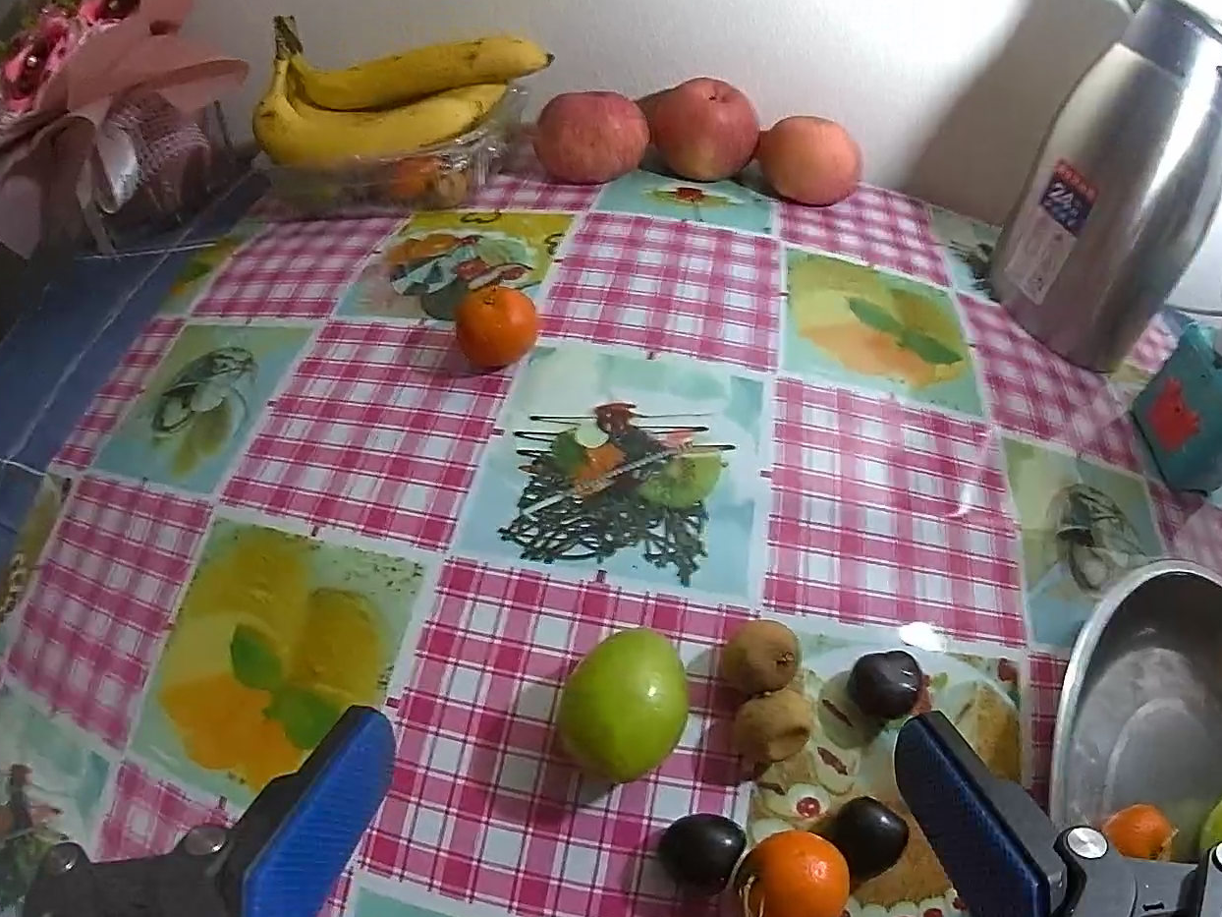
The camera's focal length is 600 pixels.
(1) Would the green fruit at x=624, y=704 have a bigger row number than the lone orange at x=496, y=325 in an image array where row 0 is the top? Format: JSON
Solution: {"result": "yes"}
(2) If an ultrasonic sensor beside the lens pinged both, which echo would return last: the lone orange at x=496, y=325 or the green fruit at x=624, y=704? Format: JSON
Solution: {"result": "the lone orange"}
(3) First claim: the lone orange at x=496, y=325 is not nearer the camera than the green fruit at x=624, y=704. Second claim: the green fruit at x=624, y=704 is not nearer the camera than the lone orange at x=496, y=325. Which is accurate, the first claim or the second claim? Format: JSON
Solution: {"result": "the first claim"}
